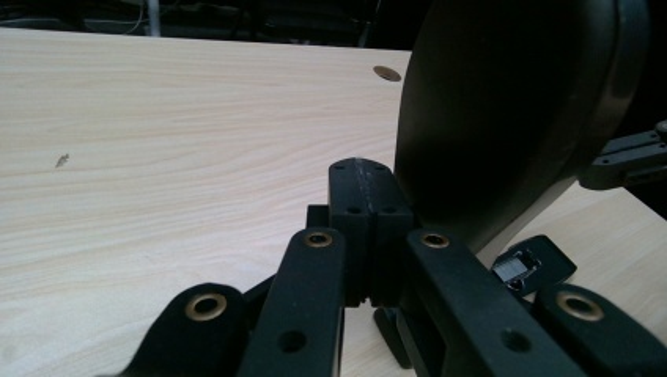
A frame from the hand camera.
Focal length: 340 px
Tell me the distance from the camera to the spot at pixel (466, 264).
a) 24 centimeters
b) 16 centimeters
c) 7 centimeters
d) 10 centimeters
c
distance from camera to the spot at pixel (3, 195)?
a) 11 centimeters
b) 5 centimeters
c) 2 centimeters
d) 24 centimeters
d
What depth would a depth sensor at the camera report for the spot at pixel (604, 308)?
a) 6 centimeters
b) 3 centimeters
a
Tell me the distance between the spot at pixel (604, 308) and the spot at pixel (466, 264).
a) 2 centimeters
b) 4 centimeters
a
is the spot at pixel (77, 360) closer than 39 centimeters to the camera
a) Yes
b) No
a
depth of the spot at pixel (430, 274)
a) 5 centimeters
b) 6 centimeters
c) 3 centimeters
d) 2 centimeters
b
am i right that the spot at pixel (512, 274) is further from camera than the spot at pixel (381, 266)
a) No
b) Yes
b
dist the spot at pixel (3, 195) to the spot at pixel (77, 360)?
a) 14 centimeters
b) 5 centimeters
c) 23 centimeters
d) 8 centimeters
a
